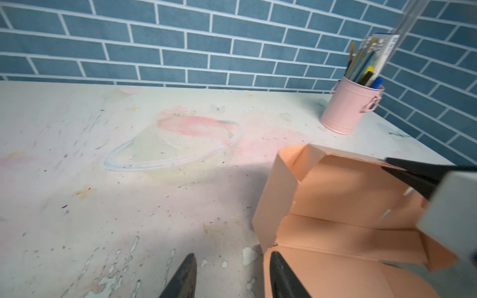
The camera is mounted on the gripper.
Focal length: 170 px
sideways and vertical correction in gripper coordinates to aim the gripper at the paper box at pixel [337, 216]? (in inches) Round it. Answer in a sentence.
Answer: Aligning the claw with the paper box at pixel [337, 216] in the gripper's frame takes 6 in to the right and 3 in down.
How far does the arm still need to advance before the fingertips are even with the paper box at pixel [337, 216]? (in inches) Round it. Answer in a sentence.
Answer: For the fingertips to be even with the paper box at pixel [337, 216], the arm must advance 4 in.
